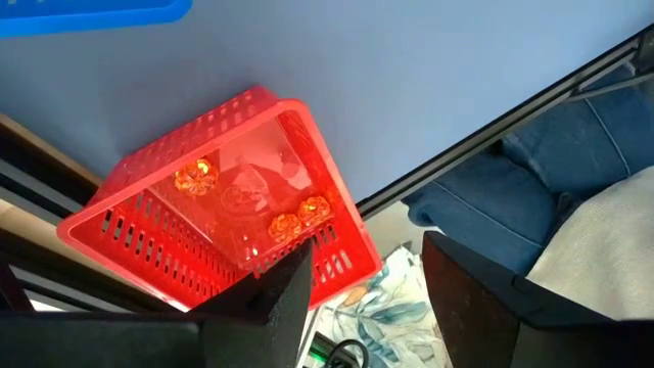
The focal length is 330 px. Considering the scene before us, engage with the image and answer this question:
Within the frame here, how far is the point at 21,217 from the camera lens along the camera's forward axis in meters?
0.181

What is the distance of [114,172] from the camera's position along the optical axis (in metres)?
0.164

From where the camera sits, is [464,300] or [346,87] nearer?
[464,300]

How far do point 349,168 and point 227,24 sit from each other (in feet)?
0.410

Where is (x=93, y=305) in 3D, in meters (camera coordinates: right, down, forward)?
(-0.157, 0.078, 0.217)

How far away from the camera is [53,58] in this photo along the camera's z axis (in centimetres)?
14.3

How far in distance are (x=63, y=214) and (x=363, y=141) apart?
7.20 inches

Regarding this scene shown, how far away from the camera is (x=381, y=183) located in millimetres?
265

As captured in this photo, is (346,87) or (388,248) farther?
(388,248)

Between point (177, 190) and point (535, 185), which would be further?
point (535, 185)

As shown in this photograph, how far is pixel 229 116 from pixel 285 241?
0.416 ft

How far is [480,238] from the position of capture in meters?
0.616

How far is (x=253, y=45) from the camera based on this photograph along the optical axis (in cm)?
16.8

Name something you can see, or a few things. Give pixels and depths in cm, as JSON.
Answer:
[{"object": "red basket", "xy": [236, 205], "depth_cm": 22.2}]

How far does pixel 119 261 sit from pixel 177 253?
4.6 cm

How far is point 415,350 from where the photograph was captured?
1.598 m

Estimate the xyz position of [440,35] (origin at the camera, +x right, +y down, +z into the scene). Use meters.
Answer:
(0.067, -0.093, 0.200)

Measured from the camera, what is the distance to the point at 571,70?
0.846 ft
